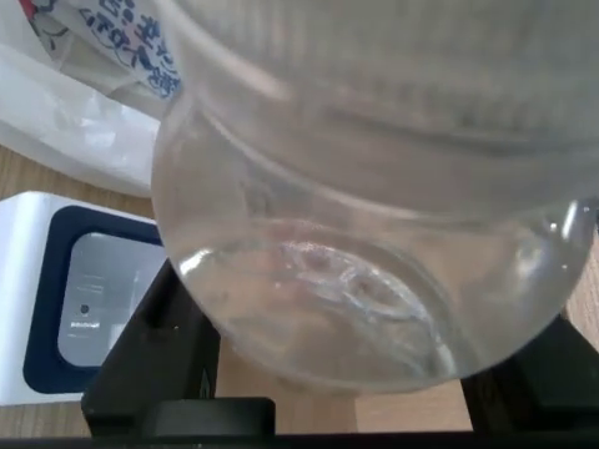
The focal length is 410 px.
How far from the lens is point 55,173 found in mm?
246

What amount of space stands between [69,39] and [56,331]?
207 mm

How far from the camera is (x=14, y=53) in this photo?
0.599 feet

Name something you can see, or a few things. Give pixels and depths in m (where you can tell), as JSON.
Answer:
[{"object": "bag", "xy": [55, 75], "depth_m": 0.201}, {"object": "bottle", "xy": [392, 213]}, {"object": "scanner", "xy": [55, 311], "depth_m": 0.179}]

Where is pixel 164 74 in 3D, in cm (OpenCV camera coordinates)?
(-11.5, -12.8, 34.2)

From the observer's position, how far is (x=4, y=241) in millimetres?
182

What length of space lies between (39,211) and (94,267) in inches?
1.43

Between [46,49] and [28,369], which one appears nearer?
[28,369]

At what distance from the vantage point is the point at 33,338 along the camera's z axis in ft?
0.553

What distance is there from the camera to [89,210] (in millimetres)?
201

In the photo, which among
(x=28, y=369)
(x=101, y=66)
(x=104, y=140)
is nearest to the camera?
(x=28, y=369)

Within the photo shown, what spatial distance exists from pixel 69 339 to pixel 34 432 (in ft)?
0.231

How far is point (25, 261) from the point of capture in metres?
0.175

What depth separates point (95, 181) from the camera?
24.3 centimetres

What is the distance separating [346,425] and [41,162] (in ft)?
1.210

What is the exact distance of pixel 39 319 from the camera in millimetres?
173

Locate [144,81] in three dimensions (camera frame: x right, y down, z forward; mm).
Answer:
(-125, -115, 322)

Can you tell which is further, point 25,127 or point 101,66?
point 101,66
